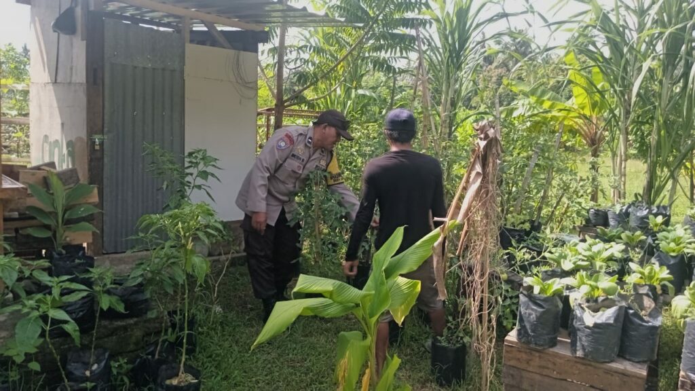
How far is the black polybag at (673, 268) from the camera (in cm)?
462.1
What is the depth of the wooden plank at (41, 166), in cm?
507.4
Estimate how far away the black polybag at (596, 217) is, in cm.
629.3
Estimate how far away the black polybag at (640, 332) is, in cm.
326.4
